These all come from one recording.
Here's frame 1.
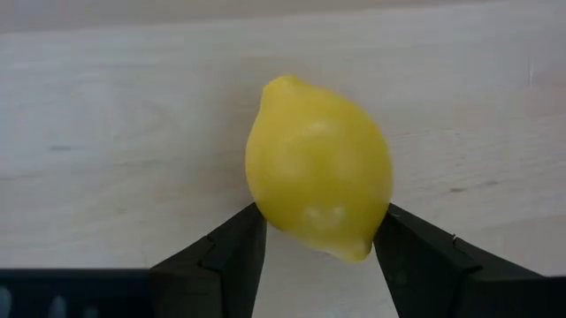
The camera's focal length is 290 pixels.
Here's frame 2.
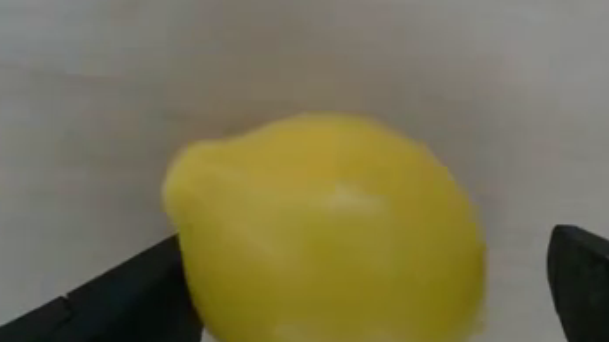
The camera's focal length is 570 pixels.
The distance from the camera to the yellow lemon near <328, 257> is 8.7 cm.
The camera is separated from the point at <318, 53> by 10.6 cm.
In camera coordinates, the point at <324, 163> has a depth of 8.9 cm.
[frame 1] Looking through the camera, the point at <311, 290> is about 12.5 cm away.
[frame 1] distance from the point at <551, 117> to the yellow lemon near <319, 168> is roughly 12.1 cm
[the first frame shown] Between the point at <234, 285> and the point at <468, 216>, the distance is 11.2 cm.
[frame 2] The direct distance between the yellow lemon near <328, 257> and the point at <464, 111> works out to 4.7 cm.
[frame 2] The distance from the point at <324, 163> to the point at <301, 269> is 1.7 cm.
